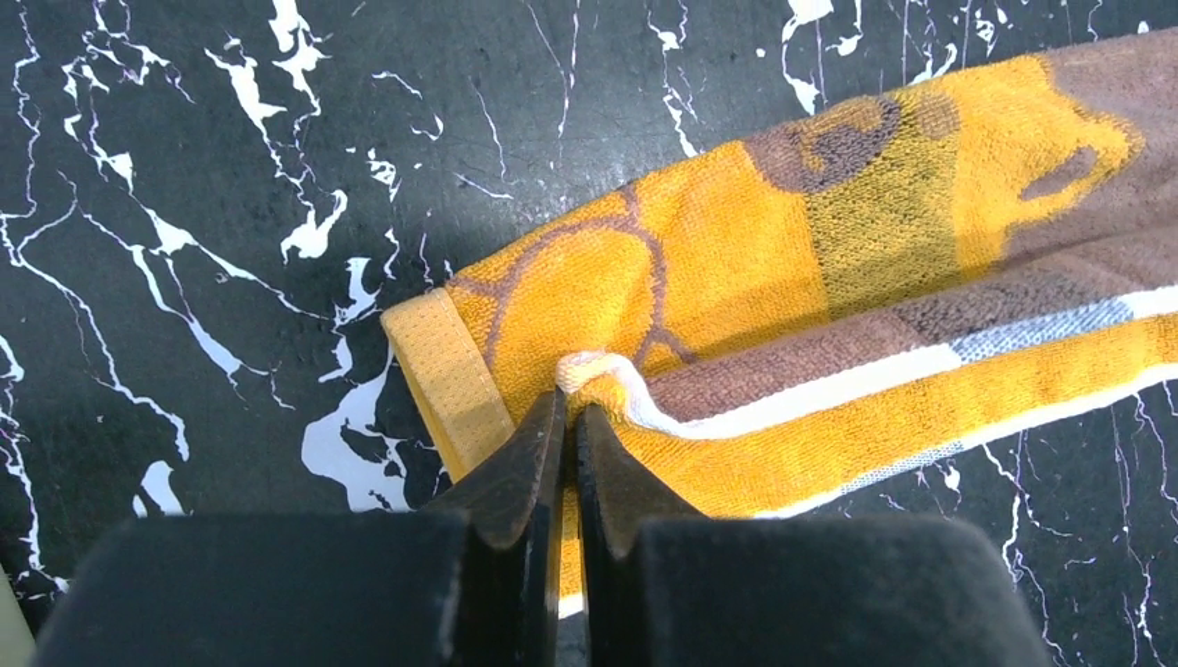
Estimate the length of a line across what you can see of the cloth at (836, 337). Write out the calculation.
Real size ≈ 9.9 cm
Endpoints: (764, 131), (885, 476)
Size in the image = sqrt((885 - 764)^2 + (476 - 131)^2) = 366 px
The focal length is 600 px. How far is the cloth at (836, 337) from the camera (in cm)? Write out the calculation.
Distance from the camera = focal length * real size / size in the image = 600 * 9.9 / 366 = 16.2 cm
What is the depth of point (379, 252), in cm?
16.3
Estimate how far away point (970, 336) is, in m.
0.154
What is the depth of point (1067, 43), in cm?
19.3
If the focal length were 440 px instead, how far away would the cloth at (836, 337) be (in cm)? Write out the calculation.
Distance from the camera = focal length * real size / size in the image = 440 * 9.9 / 366 = 11.9 cm
